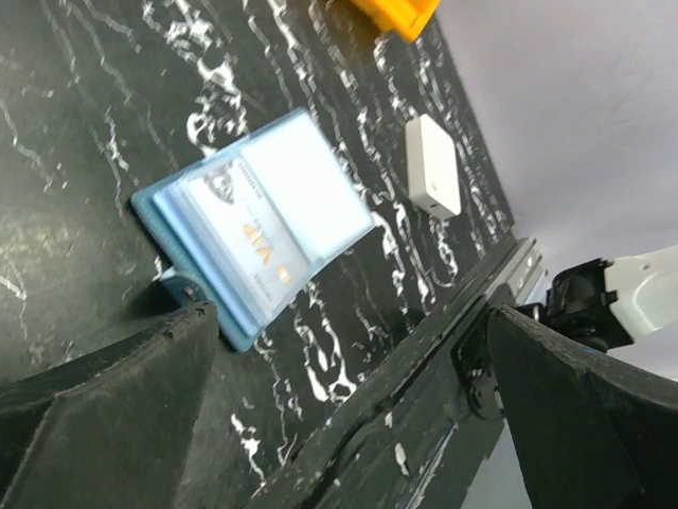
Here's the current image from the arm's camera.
Which side edge of the image is the white credit card near column 225, row 191 not close to, right or left?
Answer:
right
Is 'go right' good advice for getting the gripper to the white credit card near column 225, row 191, judging by the camera view?
Answer:
no
